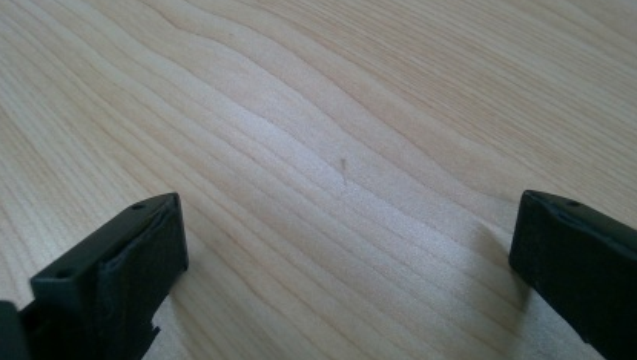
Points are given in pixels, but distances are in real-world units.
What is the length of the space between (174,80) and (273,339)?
0.10 meters

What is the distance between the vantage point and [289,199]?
4.11 inches

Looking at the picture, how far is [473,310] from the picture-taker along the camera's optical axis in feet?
0.30

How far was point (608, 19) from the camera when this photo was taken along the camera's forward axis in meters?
0.14

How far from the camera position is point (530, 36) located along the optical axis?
0.14 meters

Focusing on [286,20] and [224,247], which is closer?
[224,247]

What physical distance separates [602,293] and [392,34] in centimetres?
11.4

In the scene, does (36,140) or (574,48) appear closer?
(36,140)

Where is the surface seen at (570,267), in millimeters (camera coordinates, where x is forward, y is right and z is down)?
(69, 52, 18)

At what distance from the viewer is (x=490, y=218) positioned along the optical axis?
10.3cm

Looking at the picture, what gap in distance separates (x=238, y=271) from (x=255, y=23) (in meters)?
0.10

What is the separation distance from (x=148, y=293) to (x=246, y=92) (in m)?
0.08

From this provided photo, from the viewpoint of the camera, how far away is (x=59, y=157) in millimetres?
110

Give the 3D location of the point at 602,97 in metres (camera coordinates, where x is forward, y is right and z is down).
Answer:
(0.124, 0.106, -0.031)

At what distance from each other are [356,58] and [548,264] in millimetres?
95

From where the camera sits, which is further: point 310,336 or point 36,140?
point 36,140

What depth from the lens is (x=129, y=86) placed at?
0.12m

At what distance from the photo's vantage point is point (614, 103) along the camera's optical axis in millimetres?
123

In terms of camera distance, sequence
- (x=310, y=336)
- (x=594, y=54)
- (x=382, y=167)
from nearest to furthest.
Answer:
(x=310, y=336) < (x=382, y=167) < (x=594, y=54)

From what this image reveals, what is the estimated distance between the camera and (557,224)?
0.234ft

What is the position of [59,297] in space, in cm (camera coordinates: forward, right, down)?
(5.1, -4.0, 1.8)

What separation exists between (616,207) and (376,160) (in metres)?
0.08

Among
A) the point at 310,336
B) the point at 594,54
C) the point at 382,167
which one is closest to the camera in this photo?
the point at 310,336
